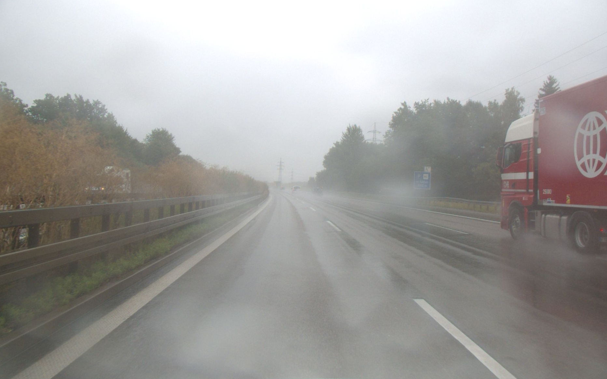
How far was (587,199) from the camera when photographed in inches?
495

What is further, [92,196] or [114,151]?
[114,151]

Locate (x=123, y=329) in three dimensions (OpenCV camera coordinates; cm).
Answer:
(-197, 147, 578)

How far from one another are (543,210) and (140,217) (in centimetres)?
1111

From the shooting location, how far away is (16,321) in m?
5.32

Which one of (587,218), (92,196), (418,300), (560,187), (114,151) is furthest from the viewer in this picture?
(560,187)

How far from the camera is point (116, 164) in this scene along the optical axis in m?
11.5

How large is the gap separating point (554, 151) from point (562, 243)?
297 cm

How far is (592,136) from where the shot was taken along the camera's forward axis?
12.4 m

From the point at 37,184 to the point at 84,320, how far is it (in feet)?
9.14

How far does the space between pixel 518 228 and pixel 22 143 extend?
14.2 meters

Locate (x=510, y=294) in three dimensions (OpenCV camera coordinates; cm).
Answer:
(307, 148, 777)

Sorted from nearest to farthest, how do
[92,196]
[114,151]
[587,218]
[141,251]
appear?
[141,251] → [92,196] → [114,151] → [587,218]

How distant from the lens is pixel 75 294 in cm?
636

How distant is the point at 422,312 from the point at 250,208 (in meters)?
27.1

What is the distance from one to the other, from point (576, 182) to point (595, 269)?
414 cm

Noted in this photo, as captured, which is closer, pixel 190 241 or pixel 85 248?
pixel 85 248

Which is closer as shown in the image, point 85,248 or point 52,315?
point 52,315

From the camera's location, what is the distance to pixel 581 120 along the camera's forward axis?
12867 mm

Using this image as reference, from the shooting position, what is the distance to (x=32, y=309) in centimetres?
556

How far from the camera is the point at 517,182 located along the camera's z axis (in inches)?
657

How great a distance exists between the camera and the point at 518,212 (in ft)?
53.6

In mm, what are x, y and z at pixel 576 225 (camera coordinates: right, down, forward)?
(6778, 847, 12982)
